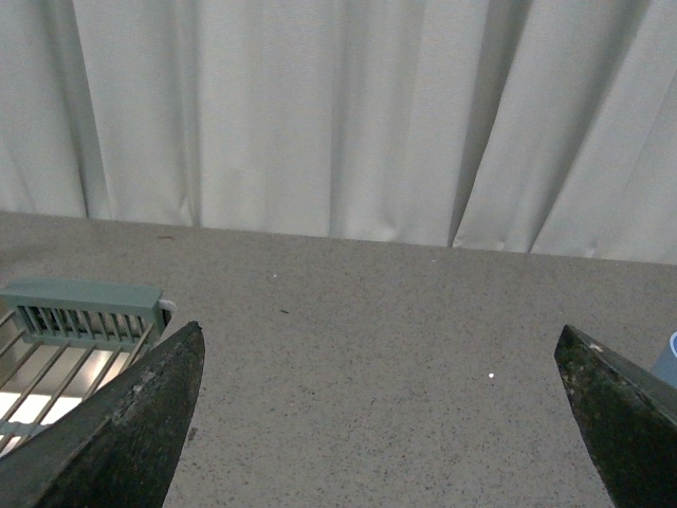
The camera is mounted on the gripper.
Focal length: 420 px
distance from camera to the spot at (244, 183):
62.8 cm
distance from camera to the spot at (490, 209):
62.0 cm
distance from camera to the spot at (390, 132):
57.6 cm
